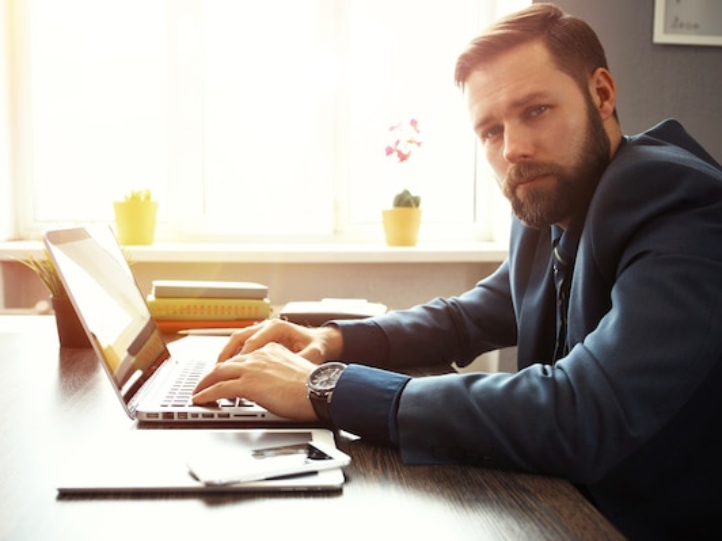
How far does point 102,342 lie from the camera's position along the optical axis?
99cm

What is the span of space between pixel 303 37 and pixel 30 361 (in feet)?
5.80

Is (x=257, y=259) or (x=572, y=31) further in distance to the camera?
(x=257, y=259)

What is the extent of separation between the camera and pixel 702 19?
248 cm

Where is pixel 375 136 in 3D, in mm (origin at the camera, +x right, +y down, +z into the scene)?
(51, -482, 2813)

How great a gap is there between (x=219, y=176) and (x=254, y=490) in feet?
7.12

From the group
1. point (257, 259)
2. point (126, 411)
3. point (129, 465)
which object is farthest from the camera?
point (257, 259)

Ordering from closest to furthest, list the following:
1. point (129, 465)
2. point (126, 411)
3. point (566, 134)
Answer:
1. point (129, 465)
2. point (126, 411)
3. point (566, 134)

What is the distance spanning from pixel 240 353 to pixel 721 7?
207 centimetres

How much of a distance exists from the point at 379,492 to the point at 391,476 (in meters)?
0.05

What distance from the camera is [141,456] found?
2.67 ft

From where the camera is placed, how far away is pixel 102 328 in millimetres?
1028

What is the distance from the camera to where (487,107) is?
130cm

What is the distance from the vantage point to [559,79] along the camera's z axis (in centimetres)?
126

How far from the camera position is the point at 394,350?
1.35 meters

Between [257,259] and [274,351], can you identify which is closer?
[274,351]

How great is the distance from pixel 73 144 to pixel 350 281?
111 centimetres

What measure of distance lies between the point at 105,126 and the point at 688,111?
6.43 ft

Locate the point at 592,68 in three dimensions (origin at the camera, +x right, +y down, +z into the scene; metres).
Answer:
(0.38, -0.34, 1.31)

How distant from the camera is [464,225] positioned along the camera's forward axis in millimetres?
2884

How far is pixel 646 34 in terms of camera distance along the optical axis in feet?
8.09

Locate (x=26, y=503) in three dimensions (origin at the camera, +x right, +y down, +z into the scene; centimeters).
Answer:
(-30, 21, 70)

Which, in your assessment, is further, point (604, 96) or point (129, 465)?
point (604, 96)
